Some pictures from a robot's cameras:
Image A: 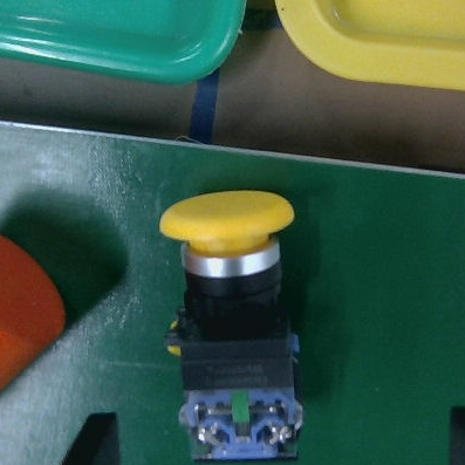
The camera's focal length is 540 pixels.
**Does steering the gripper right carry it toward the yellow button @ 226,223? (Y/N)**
N

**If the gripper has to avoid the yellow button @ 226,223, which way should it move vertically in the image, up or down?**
down

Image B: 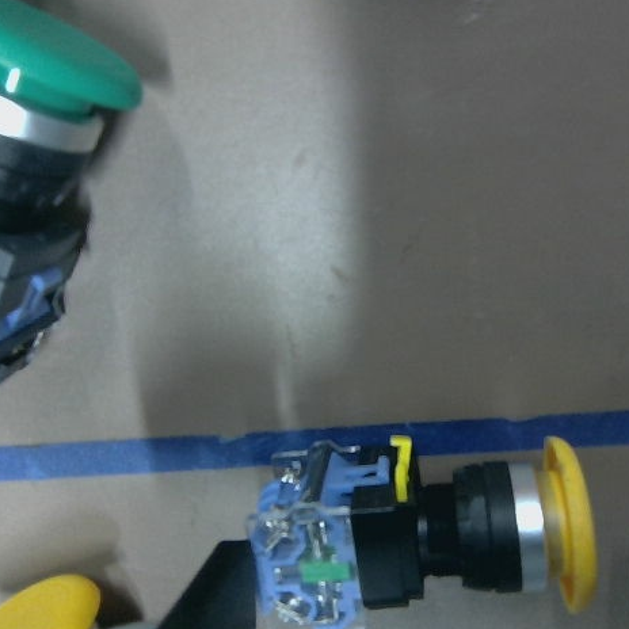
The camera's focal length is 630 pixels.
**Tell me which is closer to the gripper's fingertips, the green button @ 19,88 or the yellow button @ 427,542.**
yellow button

